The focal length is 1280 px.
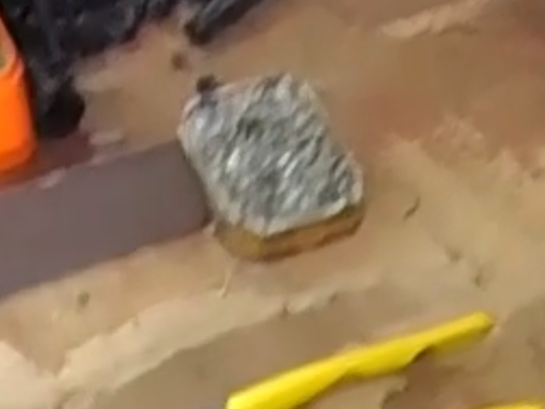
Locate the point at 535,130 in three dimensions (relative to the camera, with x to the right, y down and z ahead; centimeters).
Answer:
(11.4, -3.2, 56.4)

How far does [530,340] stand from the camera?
489 mm

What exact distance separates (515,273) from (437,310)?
0.116ft

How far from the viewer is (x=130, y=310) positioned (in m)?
0.509

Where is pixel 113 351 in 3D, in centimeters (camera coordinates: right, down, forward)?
(-6.2, 5.8, 49.5)

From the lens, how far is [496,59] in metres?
0.596

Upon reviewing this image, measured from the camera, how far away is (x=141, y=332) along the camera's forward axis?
502 mm

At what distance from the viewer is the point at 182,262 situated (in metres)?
0.524

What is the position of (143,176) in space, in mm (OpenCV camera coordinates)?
(-55, -12, 541)

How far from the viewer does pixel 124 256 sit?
529mm

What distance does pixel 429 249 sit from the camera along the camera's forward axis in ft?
1.709

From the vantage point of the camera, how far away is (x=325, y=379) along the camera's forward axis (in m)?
0.469

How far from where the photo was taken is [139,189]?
540 mm

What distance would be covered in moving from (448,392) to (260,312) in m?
0.081
